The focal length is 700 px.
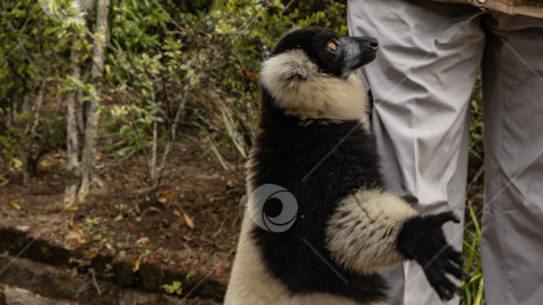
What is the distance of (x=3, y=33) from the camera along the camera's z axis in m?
4.75

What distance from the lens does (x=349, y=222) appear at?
173cm

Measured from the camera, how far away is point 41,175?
480 centimetres

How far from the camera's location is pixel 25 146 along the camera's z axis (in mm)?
4786

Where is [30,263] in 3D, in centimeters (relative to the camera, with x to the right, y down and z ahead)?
(-131, 61, 404)

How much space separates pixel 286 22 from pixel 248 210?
217 centimetres

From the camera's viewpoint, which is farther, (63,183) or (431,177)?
(63,183)

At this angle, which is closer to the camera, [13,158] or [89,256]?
[89,256]

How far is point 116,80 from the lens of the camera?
4.22 meters

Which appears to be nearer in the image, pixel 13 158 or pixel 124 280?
pixel 124 280

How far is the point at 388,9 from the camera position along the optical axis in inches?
75.3

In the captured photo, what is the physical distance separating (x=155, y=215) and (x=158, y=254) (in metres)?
0.39

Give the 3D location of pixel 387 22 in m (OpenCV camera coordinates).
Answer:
(0.32, -0.36, 1.91)

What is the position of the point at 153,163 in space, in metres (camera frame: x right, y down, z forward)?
(-0.67, 0.06, 4.10)

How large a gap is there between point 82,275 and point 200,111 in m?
1.10

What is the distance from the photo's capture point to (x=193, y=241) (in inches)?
153

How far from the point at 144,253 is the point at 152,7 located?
213 centimetres

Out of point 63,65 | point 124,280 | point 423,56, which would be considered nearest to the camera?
point 423,56

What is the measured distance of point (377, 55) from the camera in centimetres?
193

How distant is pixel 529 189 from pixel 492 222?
0.17 metres

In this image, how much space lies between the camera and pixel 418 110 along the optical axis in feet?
6.27

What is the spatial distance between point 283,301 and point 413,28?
32.4 inches

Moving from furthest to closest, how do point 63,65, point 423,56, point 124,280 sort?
point 63,65 → point 124,280 → point 423,56
